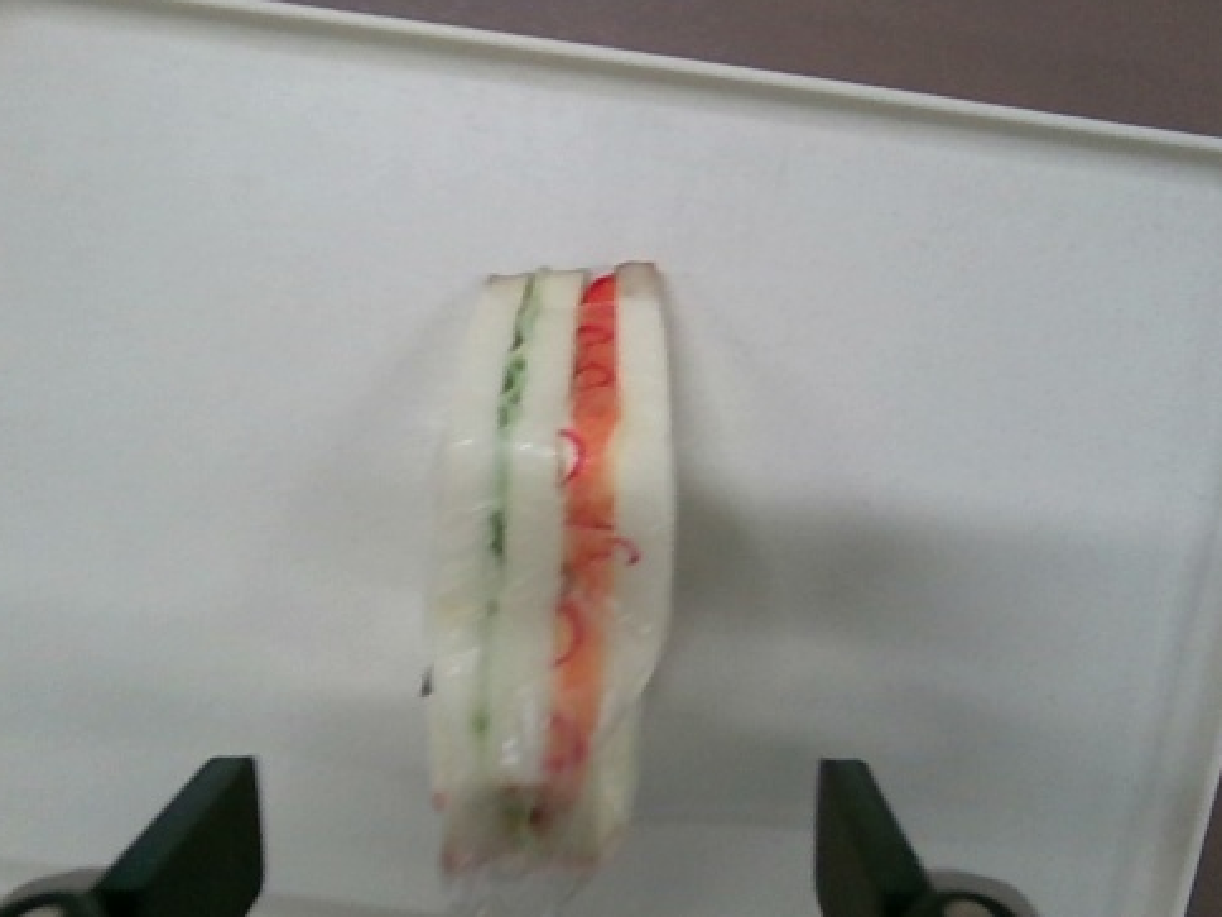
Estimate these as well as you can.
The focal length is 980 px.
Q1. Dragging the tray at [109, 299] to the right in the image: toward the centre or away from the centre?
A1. toward the centre

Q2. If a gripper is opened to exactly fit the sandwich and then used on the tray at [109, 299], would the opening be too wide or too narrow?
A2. too narrow

